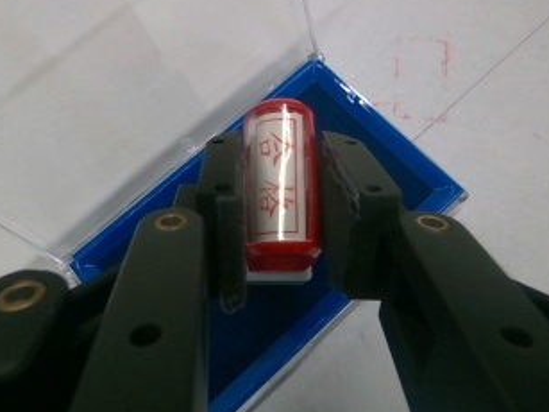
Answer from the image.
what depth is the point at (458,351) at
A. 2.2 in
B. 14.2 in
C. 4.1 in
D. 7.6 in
A
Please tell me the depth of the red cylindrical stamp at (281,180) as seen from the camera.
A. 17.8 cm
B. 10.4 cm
B
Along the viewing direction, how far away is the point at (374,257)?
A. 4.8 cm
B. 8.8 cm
B
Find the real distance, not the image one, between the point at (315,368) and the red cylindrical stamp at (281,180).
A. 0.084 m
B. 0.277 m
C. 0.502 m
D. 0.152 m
A
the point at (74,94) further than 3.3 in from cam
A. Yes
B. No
A
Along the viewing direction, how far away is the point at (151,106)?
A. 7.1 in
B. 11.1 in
A
